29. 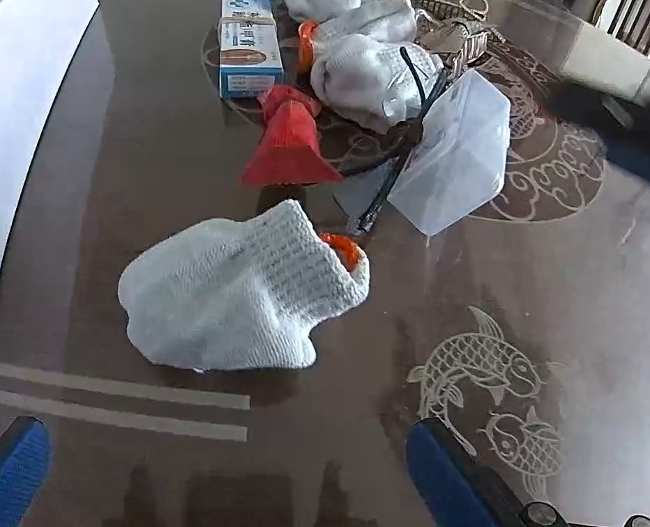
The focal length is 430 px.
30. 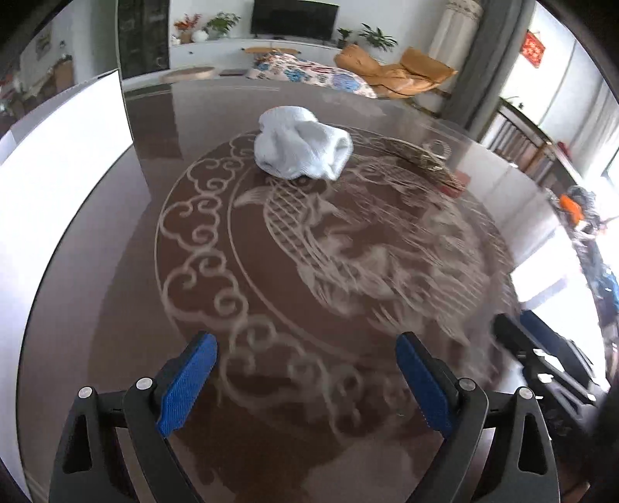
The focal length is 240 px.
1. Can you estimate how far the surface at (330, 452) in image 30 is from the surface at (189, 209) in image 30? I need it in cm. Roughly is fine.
19 cm
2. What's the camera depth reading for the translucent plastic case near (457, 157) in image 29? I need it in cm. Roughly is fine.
19 cm
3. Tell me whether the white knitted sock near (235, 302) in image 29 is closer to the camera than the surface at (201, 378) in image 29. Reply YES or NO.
YES
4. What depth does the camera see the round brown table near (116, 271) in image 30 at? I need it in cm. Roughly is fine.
13 cm
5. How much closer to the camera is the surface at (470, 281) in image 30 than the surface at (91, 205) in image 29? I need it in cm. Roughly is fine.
3 cm
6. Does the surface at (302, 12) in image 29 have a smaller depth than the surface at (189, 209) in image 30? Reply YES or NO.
NO
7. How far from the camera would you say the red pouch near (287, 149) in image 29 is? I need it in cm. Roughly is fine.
19 cm
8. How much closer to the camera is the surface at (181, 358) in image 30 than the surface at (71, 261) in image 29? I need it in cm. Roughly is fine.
10 cm
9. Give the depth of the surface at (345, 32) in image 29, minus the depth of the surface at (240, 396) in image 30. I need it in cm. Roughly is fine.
16 cm
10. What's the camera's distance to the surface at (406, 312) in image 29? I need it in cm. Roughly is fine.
21 cm
